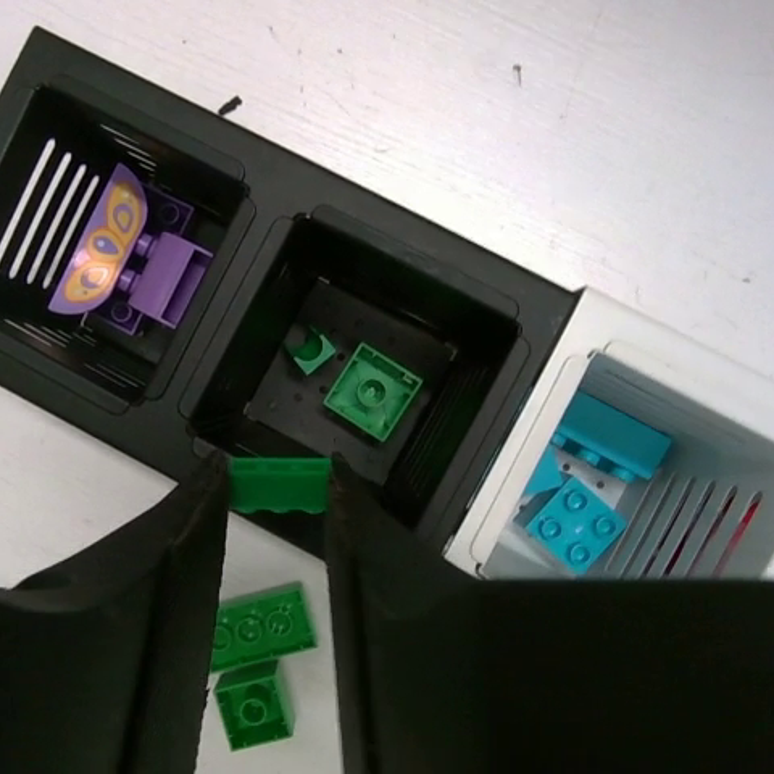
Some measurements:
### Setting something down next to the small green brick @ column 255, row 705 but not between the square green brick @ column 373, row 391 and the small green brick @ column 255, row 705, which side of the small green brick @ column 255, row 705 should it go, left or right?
left

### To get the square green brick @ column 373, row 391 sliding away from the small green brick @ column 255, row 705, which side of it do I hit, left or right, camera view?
left

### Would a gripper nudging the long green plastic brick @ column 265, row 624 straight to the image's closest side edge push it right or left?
left

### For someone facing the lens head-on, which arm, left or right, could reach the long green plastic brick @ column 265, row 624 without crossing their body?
right

